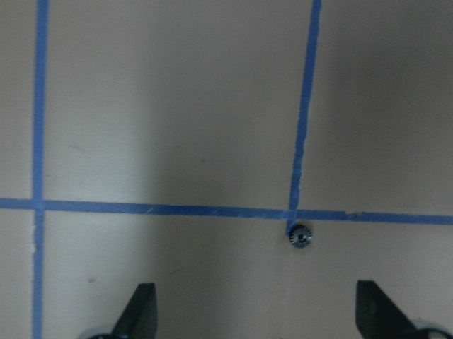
The small dark toothed bearing gear at pixel (301, 236) is located 17.5 centimetres from the end effector's fingertips.
